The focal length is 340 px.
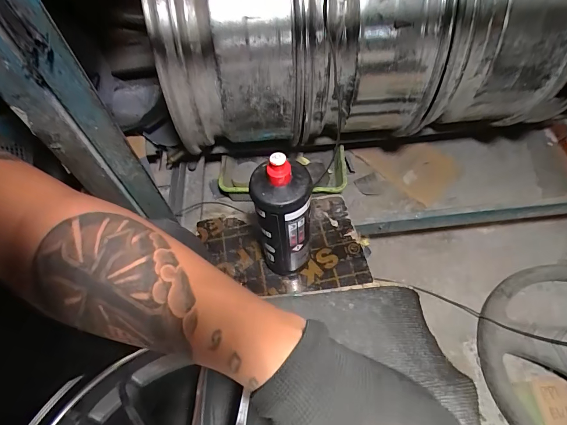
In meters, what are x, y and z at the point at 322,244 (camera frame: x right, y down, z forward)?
(0.075, 0.062, 0.643)

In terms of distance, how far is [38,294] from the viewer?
0.233m

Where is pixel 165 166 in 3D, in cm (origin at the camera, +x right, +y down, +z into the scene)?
(-29.8, -11.6, 84.6)

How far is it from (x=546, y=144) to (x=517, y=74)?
0.511m

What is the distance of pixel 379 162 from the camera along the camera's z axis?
98.4 centimetres

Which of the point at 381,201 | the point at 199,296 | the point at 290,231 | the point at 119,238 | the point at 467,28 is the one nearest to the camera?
the point at 199,296

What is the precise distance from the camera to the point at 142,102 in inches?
43.33

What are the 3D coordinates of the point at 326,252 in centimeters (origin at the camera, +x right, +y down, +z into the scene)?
(8.0, 7.6, 63.2)

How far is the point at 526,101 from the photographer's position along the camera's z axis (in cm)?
65.1

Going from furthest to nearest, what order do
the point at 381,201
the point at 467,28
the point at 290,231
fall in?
the point at 381,201 > the point at 467,28 > the point at 290,231

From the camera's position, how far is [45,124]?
0.393m

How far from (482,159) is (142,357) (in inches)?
38.56

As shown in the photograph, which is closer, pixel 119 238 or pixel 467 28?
pixel 119 238

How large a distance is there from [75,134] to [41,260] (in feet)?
0.807

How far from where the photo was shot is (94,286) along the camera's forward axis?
0.218 metres

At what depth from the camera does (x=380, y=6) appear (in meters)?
0.497

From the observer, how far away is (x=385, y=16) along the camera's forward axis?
51.6 centimetres

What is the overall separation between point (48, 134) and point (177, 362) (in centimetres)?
31.2

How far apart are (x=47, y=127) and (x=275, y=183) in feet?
0.907

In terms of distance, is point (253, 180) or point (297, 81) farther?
point (297, 81)

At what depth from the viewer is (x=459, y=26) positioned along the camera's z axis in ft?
1.679

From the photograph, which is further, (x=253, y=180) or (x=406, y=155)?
(x=406, y=155)

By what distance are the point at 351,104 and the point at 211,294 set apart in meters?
0.551
